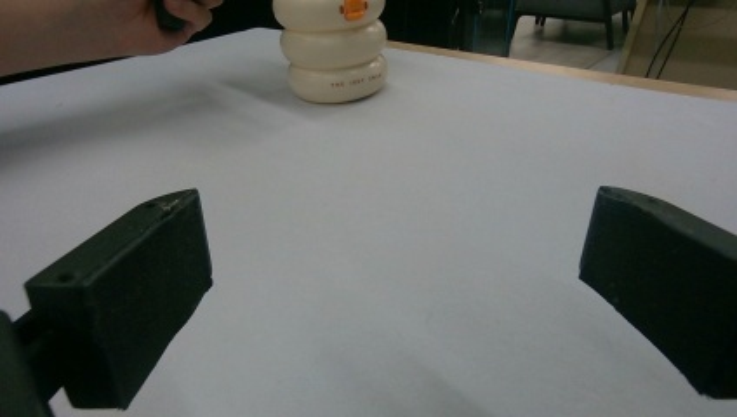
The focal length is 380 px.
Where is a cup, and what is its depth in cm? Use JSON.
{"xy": [338, 52], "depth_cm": 33.3}
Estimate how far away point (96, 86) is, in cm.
47.0
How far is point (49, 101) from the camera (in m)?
0.432
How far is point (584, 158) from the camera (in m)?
0.254
